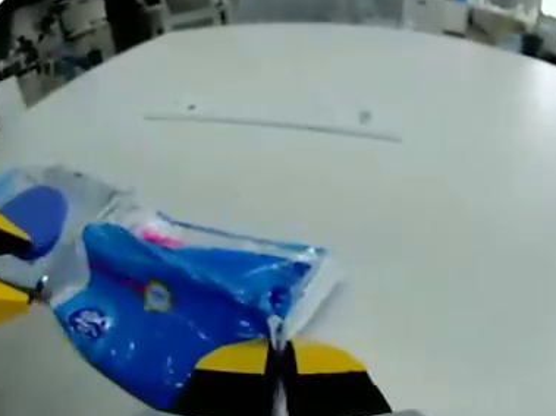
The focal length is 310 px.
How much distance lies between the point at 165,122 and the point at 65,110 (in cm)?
28.4

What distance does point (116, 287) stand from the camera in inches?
6.01

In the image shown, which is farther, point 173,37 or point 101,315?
point 173,37

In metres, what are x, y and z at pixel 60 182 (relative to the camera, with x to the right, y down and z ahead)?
(-0.201, -0.023, 0.237)

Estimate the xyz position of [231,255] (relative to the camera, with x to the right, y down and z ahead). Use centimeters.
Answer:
(-2.4, 2.4, 15.5)

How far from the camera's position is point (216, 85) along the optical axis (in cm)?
39.8

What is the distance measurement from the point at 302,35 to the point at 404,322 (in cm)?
63.2

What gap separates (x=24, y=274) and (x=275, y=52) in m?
0.506

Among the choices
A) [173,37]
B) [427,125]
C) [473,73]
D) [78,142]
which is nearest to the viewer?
[427,125]

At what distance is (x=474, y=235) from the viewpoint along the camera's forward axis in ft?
0.573

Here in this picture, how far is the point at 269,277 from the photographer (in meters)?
0.140

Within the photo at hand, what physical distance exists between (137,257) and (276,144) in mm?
161

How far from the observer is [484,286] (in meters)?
0.147

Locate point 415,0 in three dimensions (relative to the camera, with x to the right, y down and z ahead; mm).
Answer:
(1134, -1689, 1941)

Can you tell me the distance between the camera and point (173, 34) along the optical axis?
828 millimetres

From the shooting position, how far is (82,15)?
3559mm

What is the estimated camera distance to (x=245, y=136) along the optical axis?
28.3 cm

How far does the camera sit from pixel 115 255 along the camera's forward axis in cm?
15.1

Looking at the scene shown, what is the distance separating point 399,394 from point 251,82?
1.273ft

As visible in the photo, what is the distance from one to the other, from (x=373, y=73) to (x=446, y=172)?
234 mm

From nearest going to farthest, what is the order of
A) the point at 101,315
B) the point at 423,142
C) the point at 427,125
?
the point at 101,315 < the point at 423,142 < the point at 427,125
